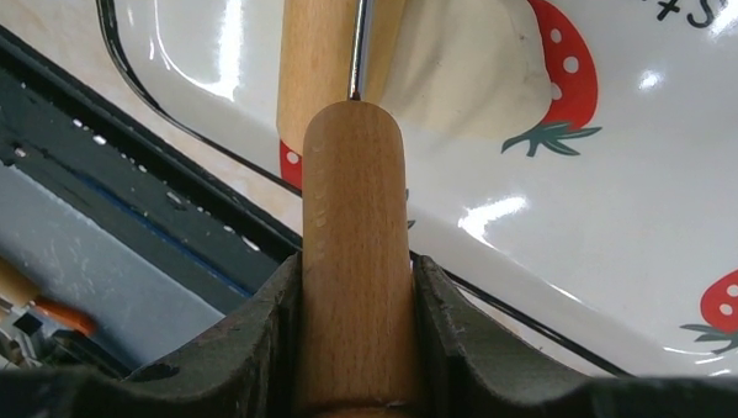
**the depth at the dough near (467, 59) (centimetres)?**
19.3 centimetres

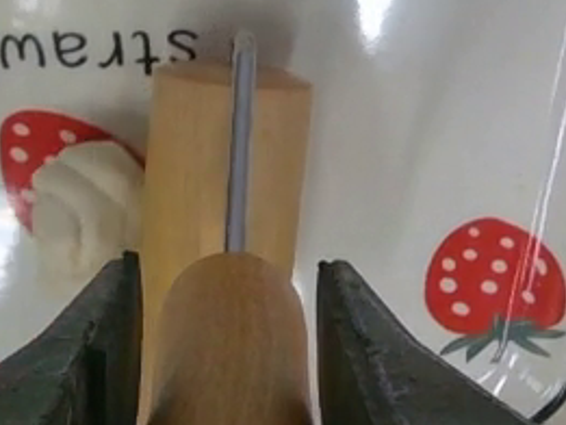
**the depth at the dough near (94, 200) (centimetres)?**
27.3 centimetres

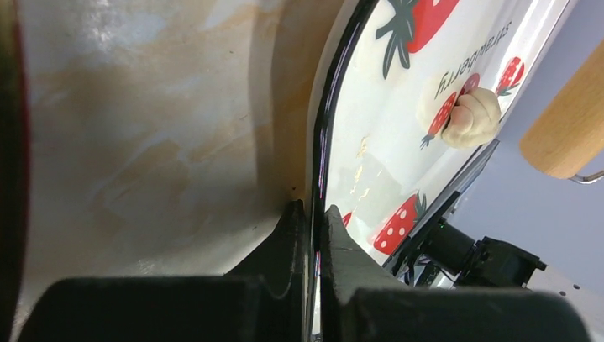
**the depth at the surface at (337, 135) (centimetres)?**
13.6 centimetres

